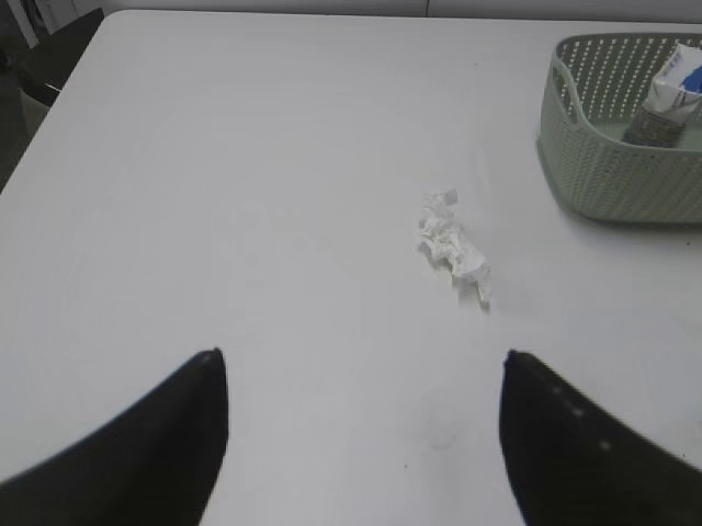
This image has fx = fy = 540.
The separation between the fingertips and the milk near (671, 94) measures 15.3 inches.
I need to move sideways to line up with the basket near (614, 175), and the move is 7.4 inches to the right.
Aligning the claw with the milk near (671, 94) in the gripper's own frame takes 9.0 inches to the right and 1.5 inches up.
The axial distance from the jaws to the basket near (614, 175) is 11.6 inches.
